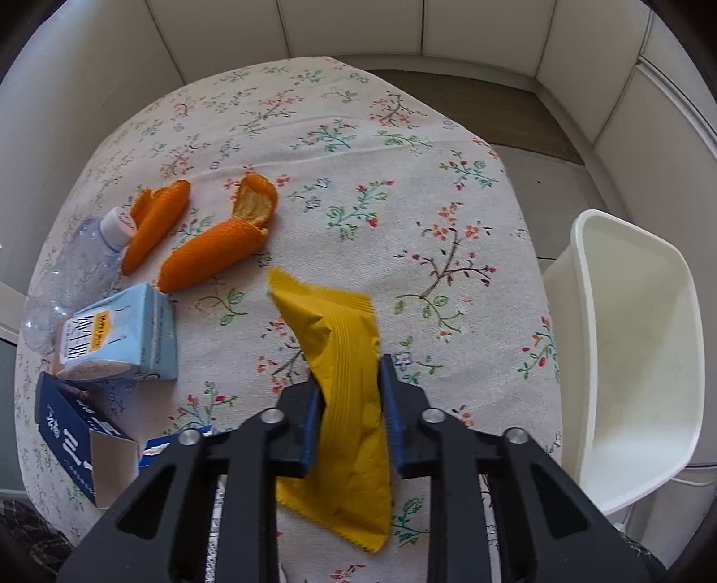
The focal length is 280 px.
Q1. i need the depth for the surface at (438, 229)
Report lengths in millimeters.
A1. 152 millimeters

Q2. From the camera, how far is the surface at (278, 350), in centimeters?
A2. 13.5 centimeters

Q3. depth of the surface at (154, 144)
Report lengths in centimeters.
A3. 21.0 centimeters

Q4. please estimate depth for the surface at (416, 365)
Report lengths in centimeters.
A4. 12.7 centimeters

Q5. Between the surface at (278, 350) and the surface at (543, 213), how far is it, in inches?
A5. 22.3 inches

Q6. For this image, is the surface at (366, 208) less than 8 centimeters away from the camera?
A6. no

